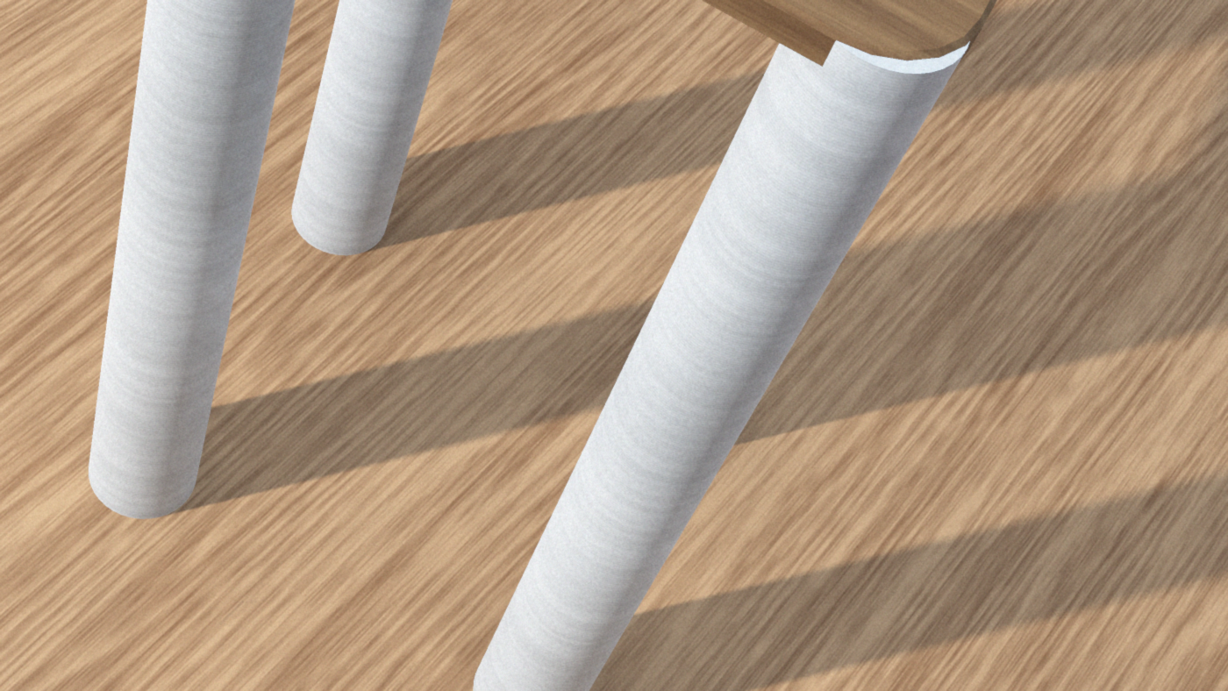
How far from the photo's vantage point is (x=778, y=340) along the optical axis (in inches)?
15.07

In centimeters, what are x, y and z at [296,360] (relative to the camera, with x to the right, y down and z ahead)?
(-8.1, 0.4, 56.2)

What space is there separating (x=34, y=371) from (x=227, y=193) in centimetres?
13.9

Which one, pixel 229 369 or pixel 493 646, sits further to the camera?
pixel 229 369

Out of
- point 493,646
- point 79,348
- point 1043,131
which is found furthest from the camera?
point 1043,131

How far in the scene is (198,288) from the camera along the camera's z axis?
449 mm

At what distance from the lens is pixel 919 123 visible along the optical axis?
1.111ft

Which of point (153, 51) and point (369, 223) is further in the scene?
point (369, 223)

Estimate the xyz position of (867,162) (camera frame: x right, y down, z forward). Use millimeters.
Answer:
(39, -28, 340)

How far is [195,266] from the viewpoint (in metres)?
0.442

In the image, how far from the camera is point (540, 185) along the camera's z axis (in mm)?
615

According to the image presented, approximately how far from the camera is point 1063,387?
623mm

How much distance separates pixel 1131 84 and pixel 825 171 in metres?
0.386

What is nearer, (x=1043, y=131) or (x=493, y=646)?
(x=493, y=646)

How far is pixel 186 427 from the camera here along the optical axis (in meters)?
0.497

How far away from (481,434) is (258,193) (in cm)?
9.2

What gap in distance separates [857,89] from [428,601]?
24.4 cm

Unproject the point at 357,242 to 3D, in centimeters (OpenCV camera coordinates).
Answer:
(-6.8, -2.7, 58.1)

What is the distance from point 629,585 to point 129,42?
24.3cm

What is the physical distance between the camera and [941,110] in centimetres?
67.2

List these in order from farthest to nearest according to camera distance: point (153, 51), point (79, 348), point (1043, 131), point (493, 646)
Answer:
1. point (1043, 131)
2. point (79, 348)
3. point (493, 646)
4. point (153, 51)

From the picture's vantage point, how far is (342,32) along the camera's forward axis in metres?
0.521

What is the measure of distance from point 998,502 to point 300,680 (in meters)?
0.199
